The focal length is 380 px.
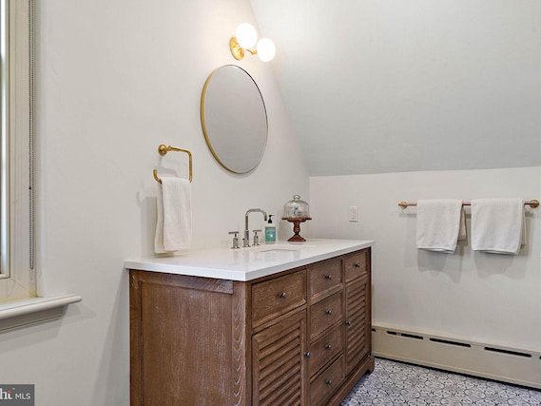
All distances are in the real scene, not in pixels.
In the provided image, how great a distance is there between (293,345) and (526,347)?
1623 mm

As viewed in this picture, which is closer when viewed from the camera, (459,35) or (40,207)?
(40,207)

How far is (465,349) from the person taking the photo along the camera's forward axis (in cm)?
238

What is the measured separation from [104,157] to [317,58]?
150 cm

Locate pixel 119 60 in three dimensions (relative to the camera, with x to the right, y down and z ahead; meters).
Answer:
(-0.60, -0.56, 1.51)

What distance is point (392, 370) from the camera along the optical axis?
2.42 meters

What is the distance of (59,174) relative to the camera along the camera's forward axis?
1302 mm

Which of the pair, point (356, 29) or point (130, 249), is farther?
point (356, 29)

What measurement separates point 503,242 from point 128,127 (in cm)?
213

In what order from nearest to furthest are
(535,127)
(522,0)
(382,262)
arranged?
(522,0)
(535,127)
(382,262)

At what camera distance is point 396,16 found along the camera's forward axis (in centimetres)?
206

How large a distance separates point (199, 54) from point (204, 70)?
81 millimetres

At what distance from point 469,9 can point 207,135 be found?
4.82ft

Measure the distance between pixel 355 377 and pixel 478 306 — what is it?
0.94 m

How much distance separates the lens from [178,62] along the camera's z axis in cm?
178

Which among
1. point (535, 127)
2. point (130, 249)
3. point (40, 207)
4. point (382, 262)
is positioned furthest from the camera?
point (382, 262)

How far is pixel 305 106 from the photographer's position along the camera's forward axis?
264cm

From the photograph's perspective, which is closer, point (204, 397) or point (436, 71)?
point (204, 397)

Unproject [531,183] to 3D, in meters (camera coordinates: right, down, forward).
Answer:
(1.54, -0.12, 2.25)

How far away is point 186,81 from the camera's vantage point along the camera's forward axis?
6.02 feet

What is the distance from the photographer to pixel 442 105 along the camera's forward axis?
2.29 m

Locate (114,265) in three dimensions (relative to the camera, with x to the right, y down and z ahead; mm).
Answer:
(-601, 242, 1478)

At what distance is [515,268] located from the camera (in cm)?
230
